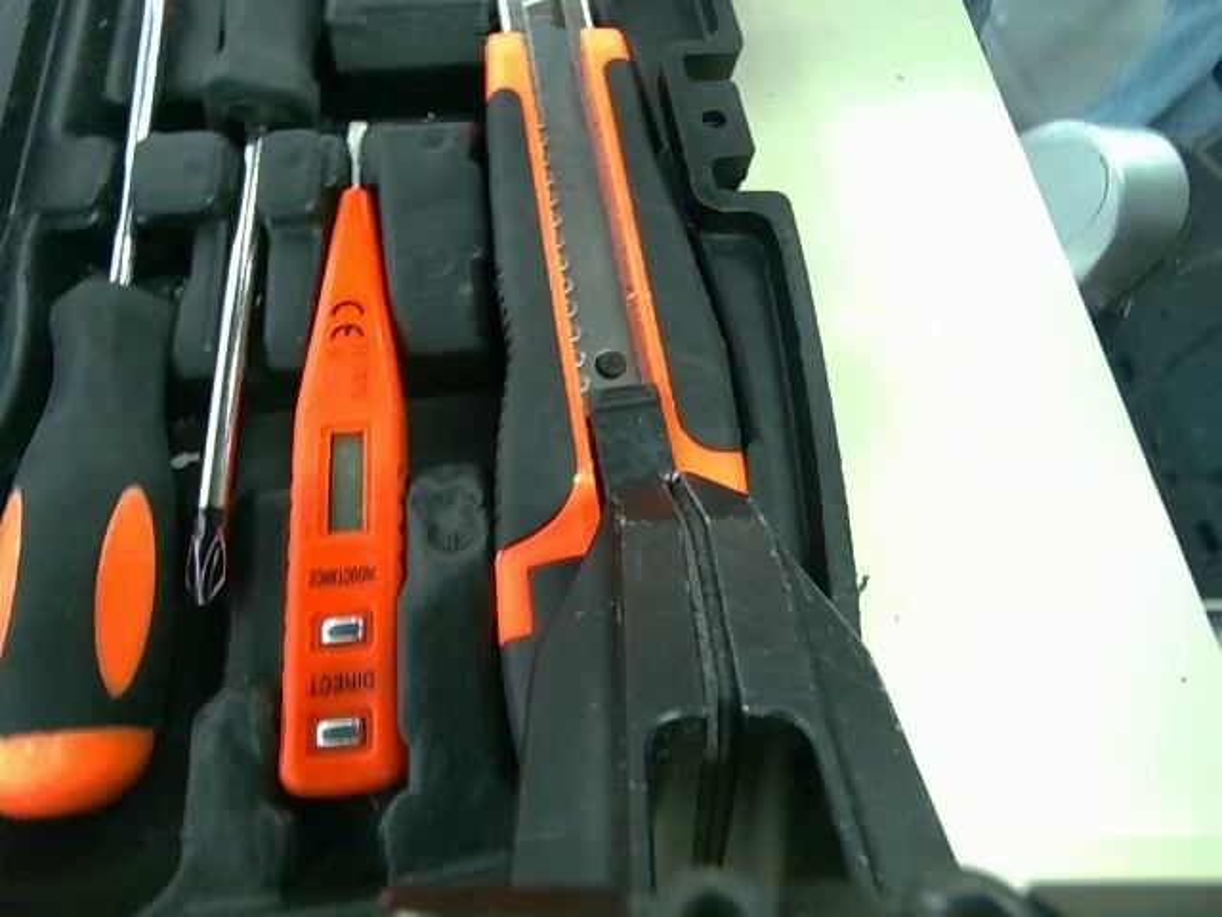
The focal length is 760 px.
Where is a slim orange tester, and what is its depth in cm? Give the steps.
Pixel: (340, 518)
Opposite edges: (293, 460), (405, 460)
Span in pixels = 405 - 293 = 112 px
Real span ≈ 1.7 cm
Depth = focal length * real span / span in pixels = 760 * 1.7 / 112 = 11.5 cm
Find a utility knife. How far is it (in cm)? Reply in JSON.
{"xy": [575, 344], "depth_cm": 12.1}
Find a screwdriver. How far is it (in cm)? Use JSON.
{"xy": [86, 554], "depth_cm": 11.0}
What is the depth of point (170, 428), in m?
0.13
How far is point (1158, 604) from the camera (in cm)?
13.9
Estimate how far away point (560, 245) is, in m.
0.13
